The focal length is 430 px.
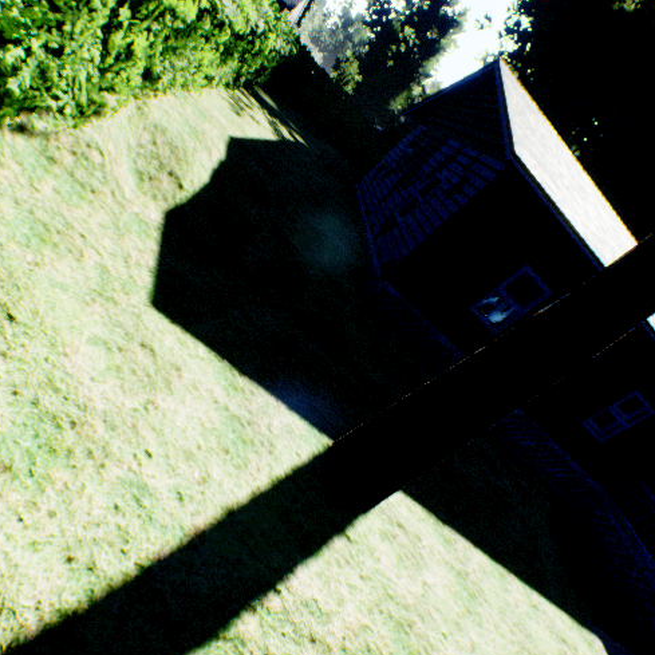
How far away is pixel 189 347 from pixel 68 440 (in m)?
1.88

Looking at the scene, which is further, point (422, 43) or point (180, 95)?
point (422, 43)

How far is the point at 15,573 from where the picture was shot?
8.07 feet

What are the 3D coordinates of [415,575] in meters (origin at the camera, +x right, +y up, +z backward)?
(1.08, -3.03, -5.35)

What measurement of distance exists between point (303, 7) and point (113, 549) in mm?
47000

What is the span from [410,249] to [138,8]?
6499 millimetres

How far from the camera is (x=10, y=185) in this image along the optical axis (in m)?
4.45

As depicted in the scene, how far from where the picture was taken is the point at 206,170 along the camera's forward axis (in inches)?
291

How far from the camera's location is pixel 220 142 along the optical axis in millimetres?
8304

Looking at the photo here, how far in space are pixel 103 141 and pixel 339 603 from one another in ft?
20.7

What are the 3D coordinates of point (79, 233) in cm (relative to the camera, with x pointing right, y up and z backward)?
(-283, 108, -478)

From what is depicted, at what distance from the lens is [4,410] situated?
117 inches

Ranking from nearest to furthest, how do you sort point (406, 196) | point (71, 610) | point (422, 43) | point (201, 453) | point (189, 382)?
point (71, 610) → point (201, 453) → point (189, 382) → point (406, 196) → point (422, 43)

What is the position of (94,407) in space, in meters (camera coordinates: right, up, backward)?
(-1.95, -0.67, -3.52)

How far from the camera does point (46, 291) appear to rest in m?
3.92

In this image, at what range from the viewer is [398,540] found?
5554 mm

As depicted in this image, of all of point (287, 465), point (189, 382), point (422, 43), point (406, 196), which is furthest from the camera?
point (422, 43)

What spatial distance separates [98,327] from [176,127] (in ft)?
14.7

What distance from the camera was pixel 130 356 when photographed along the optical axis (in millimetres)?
4173

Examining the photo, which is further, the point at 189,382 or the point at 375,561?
the point at 375,561

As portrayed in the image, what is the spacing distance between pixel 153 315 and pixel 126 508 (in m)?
2.27

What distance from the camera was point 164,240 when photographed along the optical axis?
604 cm
